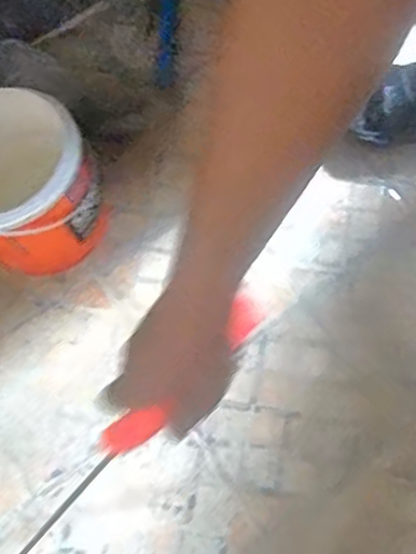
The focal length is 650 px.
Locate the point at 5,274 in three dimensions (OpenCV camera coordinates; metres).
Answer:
(-0.276, -0.006, 0.935)

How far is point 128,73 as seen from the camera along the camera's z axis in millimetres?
1031

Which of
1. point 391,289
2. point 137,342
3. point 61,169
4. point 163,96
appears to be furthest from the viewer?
point 163,96

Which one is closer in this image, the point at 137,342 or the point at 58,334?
the point at 137,342

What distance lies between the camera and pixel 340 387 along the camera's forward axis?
0.833 m

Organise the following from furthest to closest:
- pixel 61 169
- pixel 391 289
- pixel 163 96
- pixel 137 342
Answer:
pixel 163 96 > pixel 391 289 > pixel 61 169 > pixel 137 342

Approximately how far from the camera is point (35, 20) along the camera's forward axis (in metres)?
1.041

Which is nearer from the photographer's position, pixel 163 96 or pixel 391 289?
pixel 391 289

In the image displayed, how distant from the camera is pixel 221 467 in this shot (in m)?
0.815

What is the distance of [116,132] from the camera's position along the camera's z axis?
1005 mm

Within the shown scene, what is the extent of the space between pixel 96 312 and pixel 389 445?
41.1cm

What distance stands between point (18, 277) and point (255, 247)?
61.4cm

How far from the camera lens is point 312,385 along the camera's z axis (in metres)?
0.838

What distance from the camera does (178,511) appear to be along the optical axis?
2.640ft

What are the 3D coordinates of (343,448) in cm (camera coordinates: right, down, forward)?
(16.4, 20.4, 80.5)

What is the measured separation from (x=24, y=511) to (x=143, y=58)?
666mm

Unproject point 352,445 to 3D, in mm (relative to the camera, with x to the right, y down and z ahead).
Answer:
(176, 202, 805)

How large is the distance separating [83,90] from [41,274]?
1.008 ft

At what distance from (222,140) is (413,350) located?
0.576 m

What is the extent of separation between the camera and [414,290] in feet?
2.827

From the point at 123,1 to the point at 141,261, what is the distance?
461 mm

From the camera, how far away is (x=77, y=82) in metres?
1.031

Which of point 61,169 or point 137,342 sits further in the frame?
point 61,169
